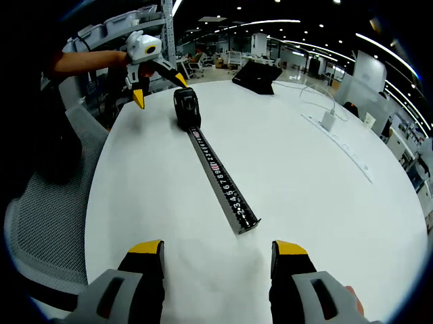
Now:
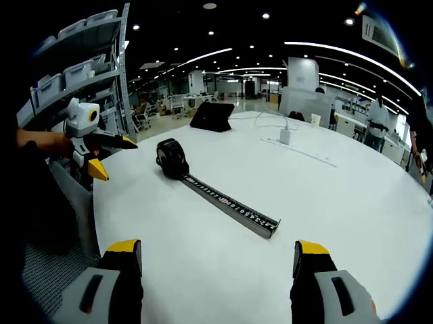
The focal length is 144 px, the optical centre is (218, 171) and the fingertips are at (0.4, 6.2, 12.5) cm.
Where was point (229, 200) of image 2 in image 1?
[220, 169]
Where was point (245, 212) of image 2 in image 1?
[229, 190]
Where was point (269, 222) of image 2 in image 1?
[247, 216]
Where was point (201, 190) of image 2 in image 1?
[200, 148]
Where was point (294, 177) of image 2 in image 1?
[316, 172]
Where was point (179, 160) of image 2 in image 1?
[191, 111]
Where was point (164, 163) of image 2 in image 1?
[177, 111]
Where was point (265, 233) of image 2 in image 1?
[236, 226]
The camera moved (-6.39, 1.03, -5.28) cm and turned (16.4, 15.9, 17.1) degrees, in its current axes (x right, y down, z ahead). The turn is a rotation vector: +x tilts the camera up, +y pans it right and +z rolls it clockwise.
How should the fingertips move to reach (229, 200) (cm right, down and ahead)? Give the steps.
In image 1: (220, 169)
Lens distortion: small
Without the rotation = (220, 169) rotated by (-16.4, -15.9, -17.1) degrees = (185, 217)
Shift in x = 185 - 229 = -44 px
Pixels from centre = 185 - 218 = -33 px
Depth = (focal length * move right - pixels from centre * move ahead) / shift = (144 * (-6.39) - (-33) * (-5.28)) / (-44) = (-920.16 - 174.24) / (-44) = -1094.4 / (-44) = 24.9 cm
Right of the camera ≈ 1.9 cm
Down from the camera ≈ 5.2 cm
From the fingertips = (right, down, depth) - fingertips = (1.9, 5.2, 24.9) - (0.4, 6.2, 12.5) = (1.5, -1.0, 12.4) cm
Would closing now pinch that exact spot? no
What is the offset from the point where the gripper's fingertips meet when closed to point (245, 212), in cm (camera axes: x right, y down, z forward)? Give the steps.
In image 1: (229, 190)
Lens distortion: small
Without the rotation = (229, 190) rotated by (-16.4, -15.9, -17.1) degrees = (200, 237)
Shift in x = 200 - 245 = -45 px
Pixels from centre = 200 - 218 = -18 px
Depth = (focal length * move right - pixels from centre * move ahead) / shift = (144 * (-6.39) - (-18) * (-5.28)) / (-45) = (-920.16 - 95.04) / (-45) = -1015.2 / (-45) = 22.6 cm
Right of the camera ≈ 4.6 cm
Down from the camera ≈ 6.8 cm
From the fingertips = (right, down, depth) - fingertips = (4.6, 6.8, 22.6) - (0.4, 6.2, 12.5) = (4.2, 0.6, 10.1) cm
Would closing now pinch that exact spot? no
